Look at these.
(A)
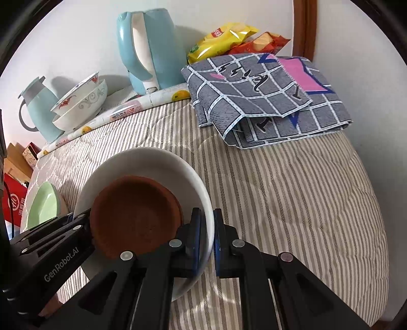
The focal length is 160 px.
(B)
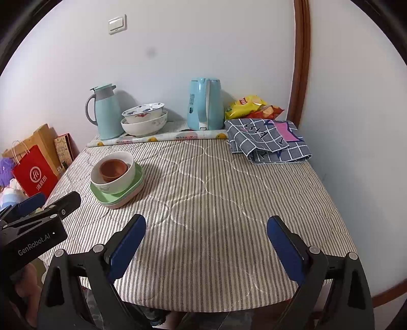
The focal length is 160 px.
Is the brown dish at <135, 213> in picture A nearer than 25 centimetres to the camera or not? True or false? True.
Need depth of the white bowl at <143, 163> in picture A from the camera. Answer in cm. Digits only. 13.0
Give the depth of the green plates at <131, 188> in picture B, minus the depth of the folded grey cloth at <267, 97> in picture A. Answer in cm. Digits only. 11.1
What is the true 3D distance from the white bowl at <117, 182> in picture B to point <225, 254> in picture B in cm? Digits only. 26.0
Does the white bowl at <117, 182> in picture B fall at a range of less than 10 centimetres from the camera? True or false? False.
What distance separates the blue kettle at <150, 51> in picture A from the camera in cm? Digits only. 21.8
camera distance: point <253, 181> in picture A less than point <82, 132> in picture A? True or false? True.
